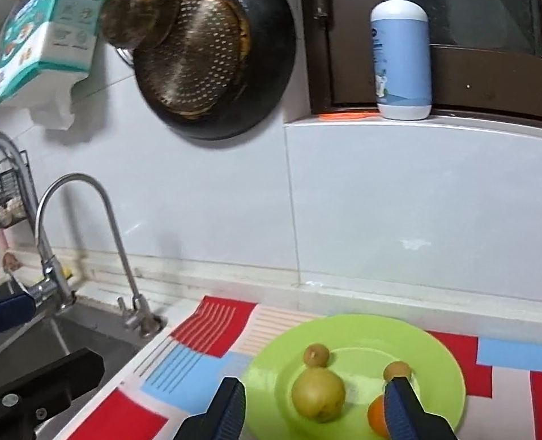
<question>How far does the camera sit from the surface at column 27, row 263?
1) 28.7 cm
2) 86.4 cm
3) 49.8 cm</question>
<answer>2</answer>
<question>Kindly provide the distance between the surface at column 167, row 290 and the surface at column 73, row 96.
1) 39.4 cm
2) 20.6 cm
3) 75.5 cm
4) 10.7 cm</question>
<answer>1</answer>
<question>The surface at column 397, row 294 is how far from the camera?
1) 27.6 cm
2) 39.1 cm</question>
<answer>2</answer>
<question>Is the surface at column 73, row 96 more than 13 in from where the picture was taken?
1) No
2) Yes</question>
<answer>2</answer>
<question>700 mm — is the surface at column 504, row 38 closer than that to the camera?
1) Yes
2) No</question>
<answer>1</answer>
